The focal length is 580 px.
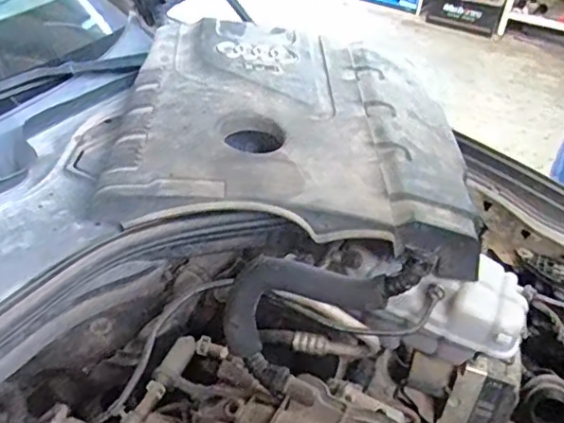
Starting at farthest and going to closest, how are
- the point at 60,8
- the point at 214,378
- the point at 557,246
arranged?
the point at 60,8 > the point at 557,246 > the point at 214,378

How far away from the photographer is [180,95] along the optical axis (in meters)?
0.791

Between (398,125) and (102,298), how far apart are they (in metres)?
0.460

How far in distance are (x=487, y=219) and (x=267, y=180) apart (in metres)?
0.506

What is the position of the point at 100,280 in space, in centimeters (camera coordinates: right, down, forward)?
(-19.9, 7.5, 63.0)

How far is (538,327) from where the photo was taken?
960mm

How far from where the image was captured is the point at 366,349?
746mm

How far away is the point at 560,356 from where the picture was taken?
91.9 centimetres

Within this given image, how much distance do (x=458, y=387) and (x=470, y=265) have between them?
18.7 cm

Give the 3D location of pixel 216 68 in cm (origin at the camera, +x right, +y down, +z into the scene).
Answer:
(-9.7, -21.1, 85.3)

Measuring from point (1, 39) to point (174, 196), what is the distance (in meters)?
0.805

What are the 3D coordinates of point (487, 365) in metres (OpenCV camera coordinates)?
(0.278, 0.209, 0.784)

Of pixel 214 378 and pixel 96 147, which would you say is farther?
pixel 96 147

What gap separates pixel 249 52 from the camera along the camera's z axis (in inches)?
35.45

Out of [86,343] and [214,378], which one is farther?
[86,343]

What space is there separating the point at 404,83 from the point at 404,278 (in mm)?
503

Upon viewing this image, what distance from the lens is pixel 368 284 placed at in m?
0.510

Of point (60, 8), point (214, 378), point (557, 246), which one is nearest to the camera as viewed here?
point (214, 378)

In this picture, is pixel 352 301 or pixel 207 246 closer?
pixel 352 301

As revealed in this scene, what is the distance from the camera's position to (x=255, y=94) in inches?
31.71

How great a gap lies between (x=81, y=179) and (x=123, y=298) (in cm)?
15.3

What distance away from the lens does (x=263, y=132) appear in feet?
2.459

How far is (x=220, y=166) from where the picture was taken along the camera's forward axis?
2.207ft
